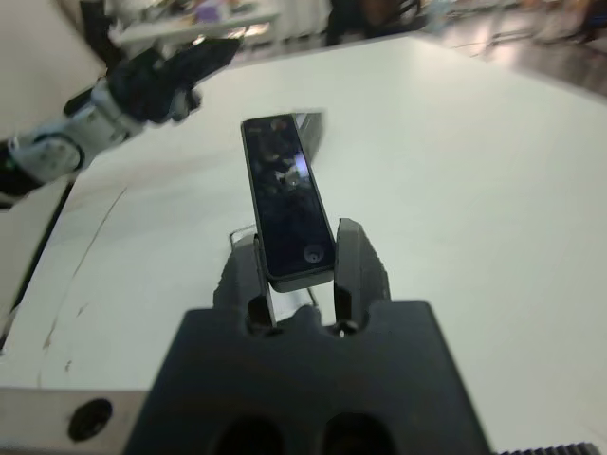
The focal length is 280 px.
> Estimate how far from the lens the point at (x=232, y=155) is. Answer in inches. Answer in a sentence.
It's 16.2 inches away.
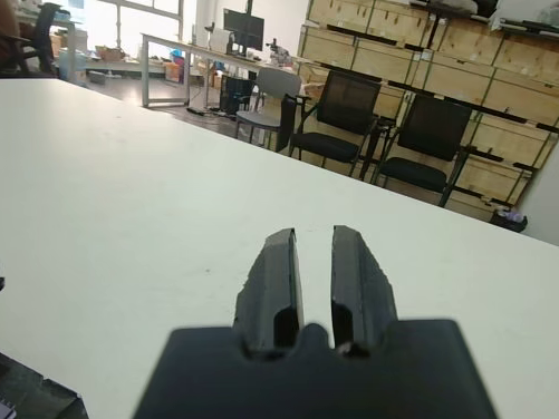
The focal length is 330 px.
> Estimate how far from the lens the point at (x=555, y=339) is. Answer in inches. Answer in a sentence.
It's 10.5 inches away.
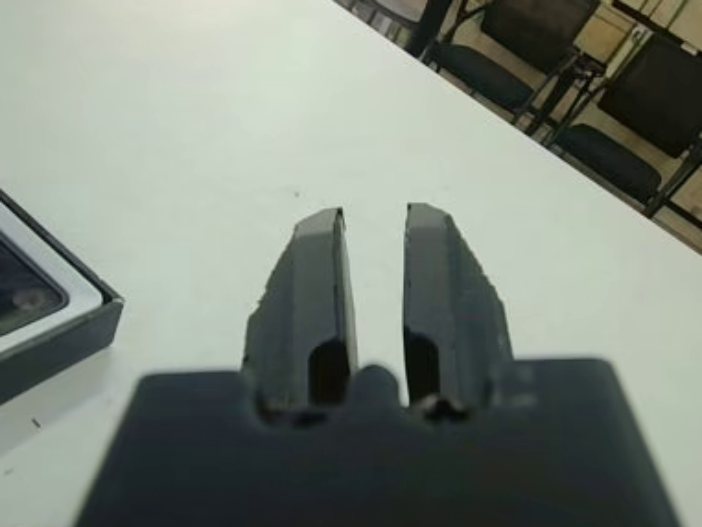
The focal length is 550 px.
> Estimate how far from the lens the point at (x=161, y=188) is. Answer in inches. Answer in a sentence.
It's 10.4 inches away.
